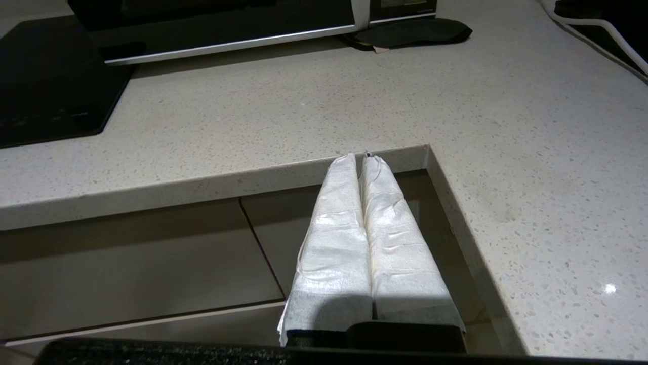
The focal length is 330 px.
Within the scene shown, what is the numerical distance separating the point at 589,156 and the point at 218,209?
380 mm

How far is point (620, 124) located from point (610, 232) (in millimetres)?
140

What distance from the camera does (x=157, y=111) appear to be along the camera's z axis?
43.6 cm

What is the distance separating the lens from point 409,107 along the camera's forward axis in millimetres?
374

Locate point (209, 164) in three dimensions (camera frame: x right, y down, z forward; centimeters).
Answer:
(-12.5, -2.0, 35.6)

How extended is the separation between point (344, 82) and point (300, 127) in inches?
3.84

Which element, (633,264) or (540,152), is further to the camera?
(540,152)

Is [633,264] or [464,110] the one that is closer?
[633,264]

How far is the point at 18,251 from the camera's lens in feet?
1.28

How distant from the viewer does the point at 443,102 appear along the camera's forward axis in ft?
1.22

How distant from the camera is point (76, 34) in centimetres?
59.1

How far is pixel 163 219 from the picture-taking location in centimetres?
38.0

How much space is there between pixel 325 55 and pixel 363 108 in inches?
5.58

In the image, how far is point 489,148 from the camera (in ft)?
1.05

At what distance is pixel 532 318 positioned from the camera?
0.22 metres

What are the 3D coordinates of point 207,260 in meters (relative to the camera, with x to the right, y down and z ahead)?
(-0.162, 0.107, 0.452)

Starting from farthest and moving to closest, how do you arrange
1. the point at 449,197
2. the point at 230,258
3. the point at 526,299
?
the point at 230,258 > the point at 449,197 > the point at 526,299

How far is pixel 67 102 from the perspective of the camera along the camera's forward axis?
46.2cm

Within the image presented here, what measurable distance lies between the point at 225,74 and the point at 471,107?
0.34 meters

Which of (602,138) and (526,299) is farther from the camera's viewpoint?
(602,138)

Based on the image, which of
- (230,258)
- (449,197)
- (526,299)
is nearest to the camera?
(526,299)

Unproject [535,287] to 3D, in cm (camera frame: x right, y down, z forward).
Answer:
(15.1, 7.5, 23.0)

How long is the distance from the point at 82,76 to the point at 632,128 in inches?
27.81
